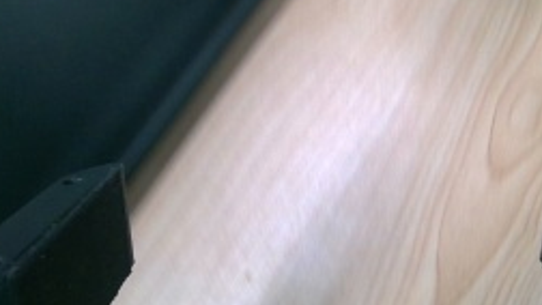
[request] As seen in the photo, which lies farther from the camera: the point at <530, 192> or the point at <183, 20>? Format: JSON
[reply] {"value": "point at <183, 20>"}
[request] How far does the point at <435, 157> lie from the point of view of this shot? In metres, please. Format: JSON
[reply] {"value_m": 0.190}
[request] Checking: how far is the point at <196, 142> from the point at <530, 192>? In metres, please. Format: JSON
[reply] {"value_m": 0.138}
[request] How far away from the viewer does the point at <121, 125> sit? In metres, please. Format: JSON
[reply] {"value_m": 0.207}
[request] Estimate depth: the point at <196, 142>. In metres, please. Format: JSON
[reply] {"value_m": 0.206}
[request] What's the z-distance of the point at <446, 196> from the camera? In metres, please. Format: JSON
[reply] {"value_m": 0.183}
